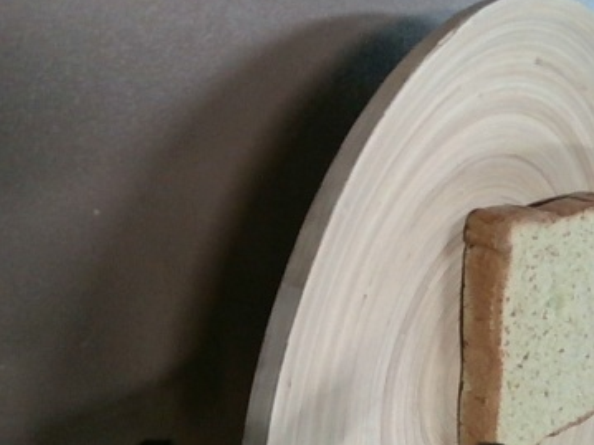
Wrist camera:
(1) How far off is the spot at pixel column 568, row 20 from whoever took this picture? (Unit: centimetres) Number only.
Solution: 23.3
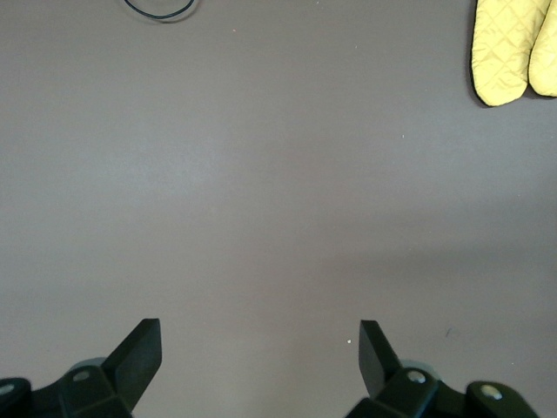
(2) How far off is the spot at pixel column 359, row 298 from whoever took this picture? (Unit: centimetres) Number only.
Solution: 63.1
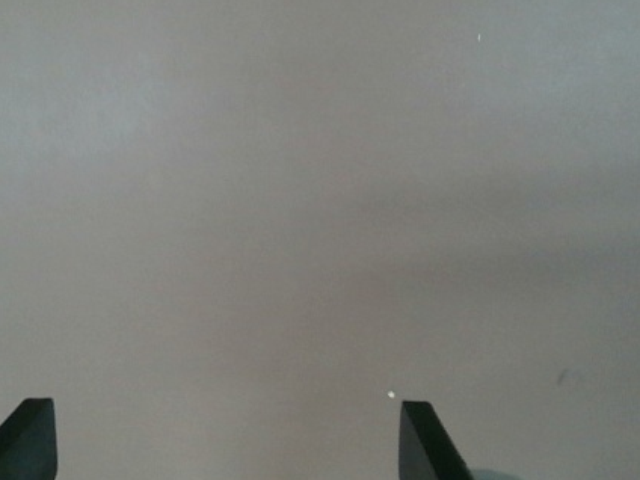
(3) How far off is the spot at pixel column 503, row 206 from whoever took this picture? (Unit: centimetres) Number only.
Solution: 64.2
